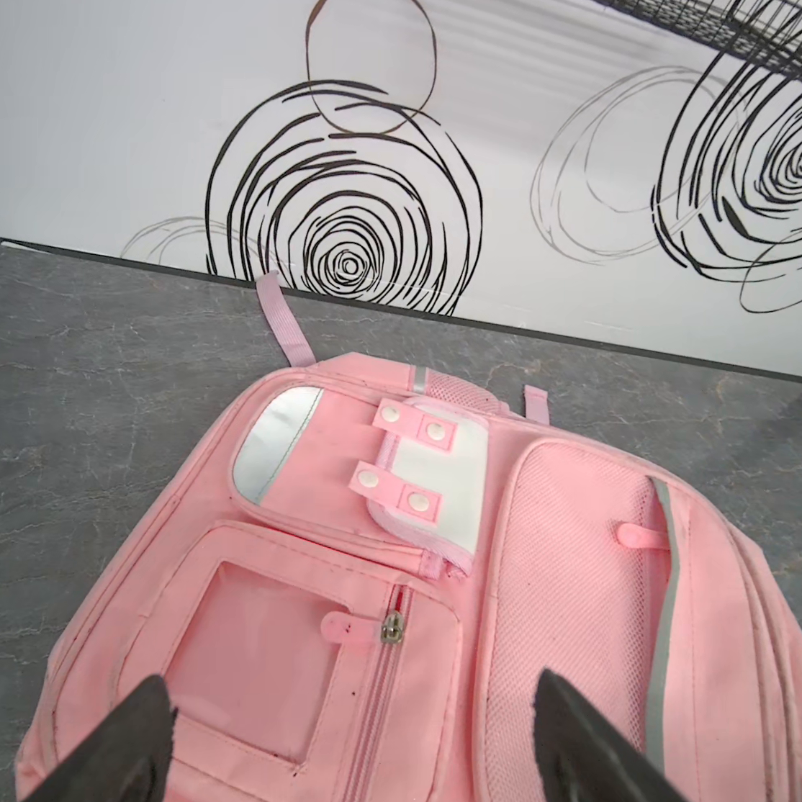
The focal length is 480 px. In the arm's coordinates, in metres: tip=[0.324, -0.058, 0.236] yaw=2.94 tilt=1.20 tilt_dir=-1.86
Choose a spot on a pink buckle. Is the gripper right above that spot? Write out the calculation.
Pink buckle: at (377, 482)
Where the gripper would land: (271, 796)
Error right in the image ≈ 0.046 m
Error up in the image ≈ 0.143 m
Image right, in the arm's axes = (cos(yaw), sin(yaw)) = (cos(2.94), sin(2.94)) = (-0.980, 0.200)
Image up, in the arm's axes = (-sin(yaw), cos(yaw)) = (-0.200, -0.980)
Move = error right × image right + error up × image up = 0.046 × (-0.980, 0.200) + 0.143 × (-0.200, -0.980) = (-0.074, -0.131) m
Target = tip + move = (0.324, -0.058) + (-0.074, -0.131) = (0.250, -0.189) m
Distance to move = √((-0.074)² + (-0.131)²) = 0.150 m
Lined up (within 0.02 m)? 0.150 ≥ 0.02, so no
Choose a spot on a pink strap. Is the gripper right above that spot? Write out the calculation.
Pink strap: at (281, 320)
Where the gripper would land: (271, 796)
Error right in the image ≈ -0.023 m, after correcting for the viewing angle (in raw pixels, the point is right of the landing spot)
Error up in the image ≈ 0.388 m
Image right, in the arm's axes = (cos(yaw), sin(yaw)) = (cos(2.94), sin(2.94)) = (-0.980, 0.200)
Image up, in the arm's axes = (-sin(yaw), cos(yaw)) = (-0.200, -0.980)
Move = error right × image right + error up × image up = -0.023 × (-0.980, 0.200) + 0.388 × (-0.200, -0.980) = (-0.055, -0.385) m
Target = tip + move = (0.324, -0.058) + (-0.055, -0.385) = (0.269, -0.443) m
Distance to move = √((-0.055)² + (-0.385)²) = 0.389 m
Lined up (within 0.02 m)? 0.389 ≥ 0.02, so no
